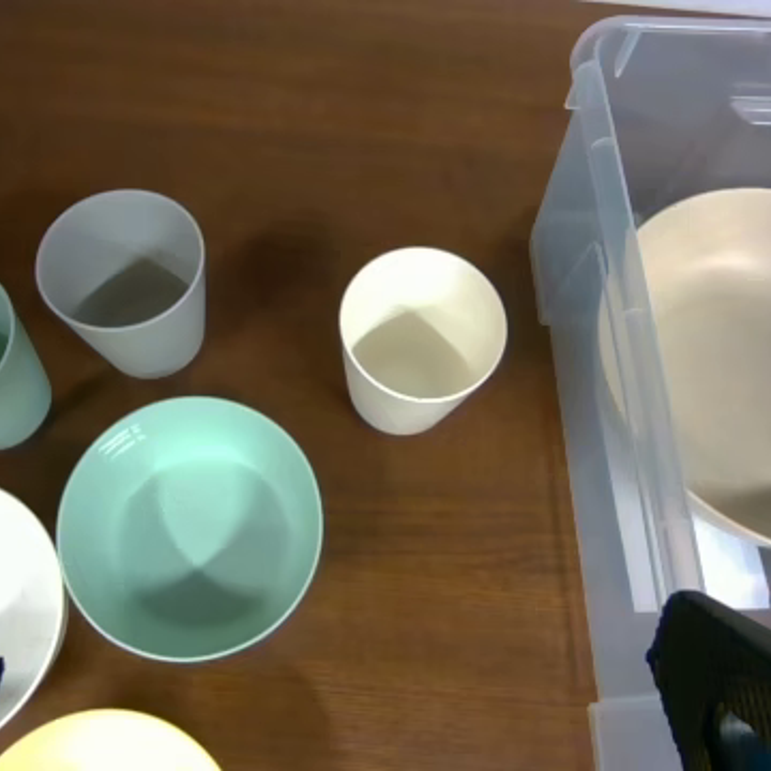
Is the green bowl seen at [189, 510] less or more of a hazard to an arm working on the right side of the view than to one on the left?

Less.

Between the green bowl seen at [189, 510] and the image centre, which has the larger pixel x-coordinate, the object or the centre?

The centre.

